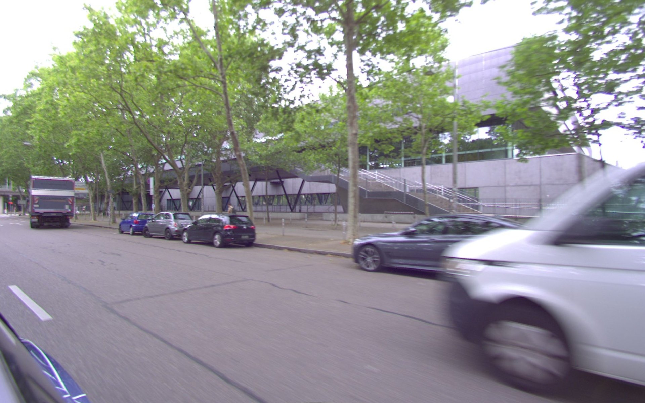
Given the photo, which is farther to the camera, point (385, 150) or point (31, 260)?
point (385, 150)

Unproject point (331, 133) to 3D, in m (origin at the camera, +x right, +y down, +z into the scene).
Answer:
(0.84, -3.99, 20.45)

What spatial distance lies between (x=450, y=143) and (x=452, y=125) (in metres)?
1.22

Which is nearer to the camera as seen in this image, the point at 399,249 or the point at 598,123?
the point at 399,249

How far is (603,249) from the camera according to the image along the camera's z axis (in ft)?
7.95

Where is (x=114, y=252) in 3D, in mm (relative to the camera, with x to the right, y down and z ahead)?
(-6985, 1756, 11539)

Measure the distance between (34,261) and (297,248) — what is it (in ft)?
26.7

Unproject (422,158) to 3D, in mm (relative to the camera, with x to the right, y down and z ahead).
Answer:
(5991, -2357, 19112)

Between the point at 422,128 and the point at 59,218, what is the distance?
86.9 ft

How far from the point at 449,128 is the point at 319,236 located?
12073mm

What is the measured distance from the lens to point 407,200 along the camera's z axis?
26252mm

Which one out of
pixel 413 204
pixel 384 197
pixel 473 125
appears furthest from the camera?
pixel 384 197

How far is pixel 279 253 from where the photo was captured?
1229 centimetres

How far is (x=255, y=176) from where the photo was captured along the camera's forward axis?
44.1 metres

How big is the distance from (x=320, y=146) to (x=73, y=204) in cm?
1916

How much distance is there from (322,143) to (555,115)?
12.0 meters

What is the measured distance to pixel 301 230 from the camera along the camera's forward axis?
21425 millimetres

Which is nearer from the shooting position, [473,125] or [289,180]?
[473,125]

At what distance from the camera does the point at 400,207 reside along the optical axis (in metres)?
28.3

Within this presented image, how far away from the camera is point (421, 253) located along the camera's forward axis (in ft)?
24.8

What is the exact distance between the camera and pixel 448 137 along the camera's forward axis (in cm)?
2187

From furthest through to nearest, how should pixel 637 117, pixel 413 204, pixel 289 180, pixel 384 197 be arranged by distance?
pixel 289 180 > pixel 384 197 > pixel 413 204 > pixel 637 117

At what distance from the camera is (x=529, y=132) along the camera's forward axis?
15.0 m
